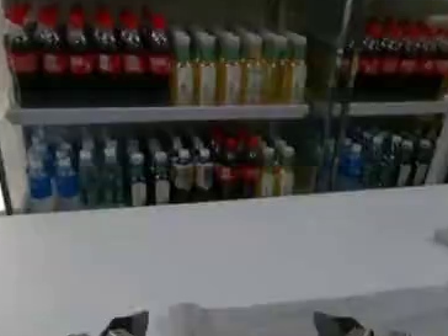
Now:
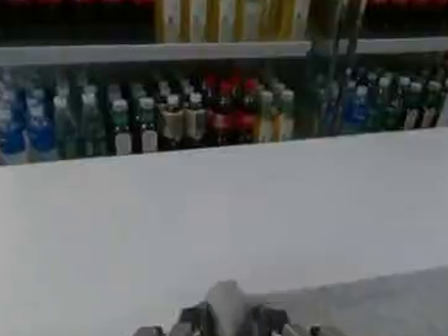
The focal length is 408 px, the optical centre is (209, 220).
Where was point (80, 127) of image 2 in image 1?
[101, 176]
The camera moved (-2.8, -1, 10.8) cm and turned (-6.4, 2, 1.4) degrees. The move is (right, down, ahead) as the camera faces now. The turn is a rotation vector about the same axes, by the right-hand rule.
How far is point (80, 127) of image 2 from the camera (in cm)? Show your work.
Same point in image 1: (101, 176)
Lens distortion: small
Without the rotation = (101, 176) rotated by (6.4, -2, -1.4) degrees = (82, 131)
Disparity in y = 131 - 127 = 4 px, too small to triangulate
Depth by eye: about 109.5 cm
